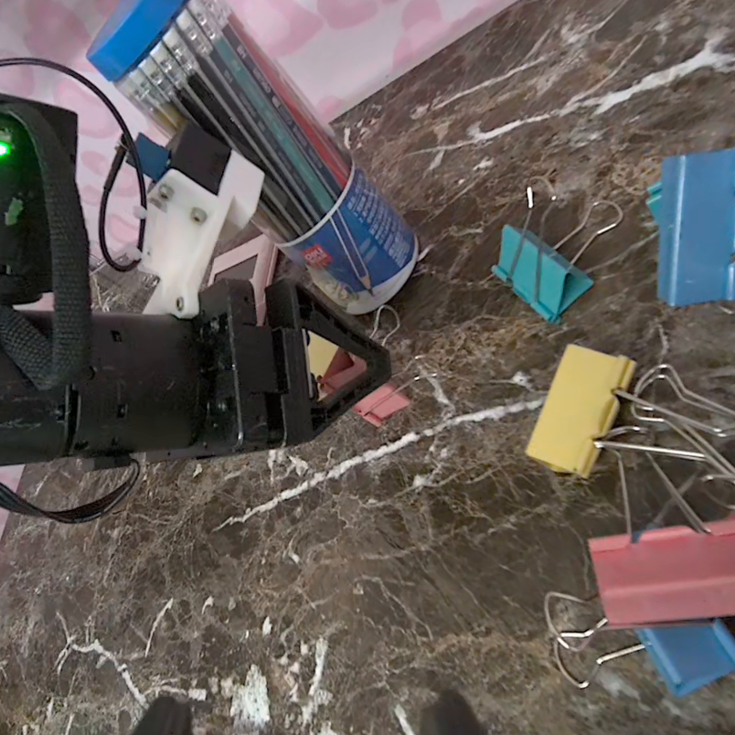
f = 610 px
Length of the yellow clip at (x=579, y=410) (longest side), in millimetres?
I make the yellow clip at (x=579, y=410) about 51mm.
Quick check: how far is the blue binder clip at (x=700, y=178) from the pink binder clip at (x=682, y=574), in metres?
approx 0.130m
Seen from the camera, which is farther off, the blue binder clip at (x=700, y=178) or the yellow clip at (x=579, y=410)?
The yellow clip is further.
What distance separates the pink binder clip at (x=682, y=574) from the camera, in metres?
That's 0.199m.
